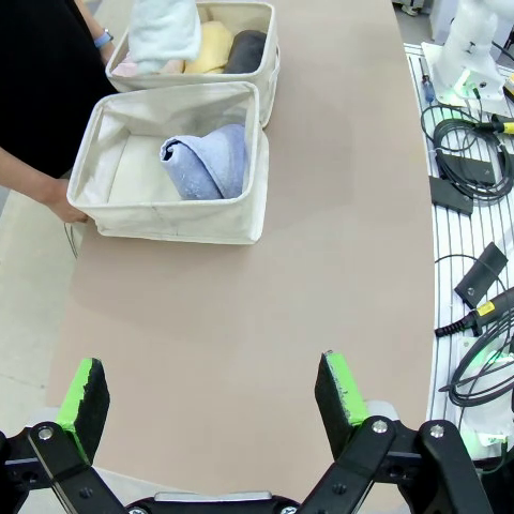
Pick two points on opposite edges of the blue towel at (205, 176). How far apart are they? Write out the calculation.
Real size ≈ 8.3 cm
Edges: (202, 138), (207, 199)
Apparent size = √((207 − 202)² + (199 − 138)²) = 61 px
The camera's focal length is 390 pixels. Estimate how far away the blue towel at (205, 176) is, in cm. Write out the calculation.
Distance = focal length × real size / apparent size = 390 × 8.3 / 61 = 53.1 cm
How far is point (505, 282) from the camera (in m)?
0.639
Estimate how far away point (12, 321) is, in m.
1.604
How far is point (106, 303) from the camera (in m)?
0.617
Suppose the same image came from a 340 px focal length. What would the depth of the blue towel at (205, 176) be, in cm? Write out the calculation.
Distance = focal length × real size / apparent size = 340 × 8.3 / 61 = 46.3 cm
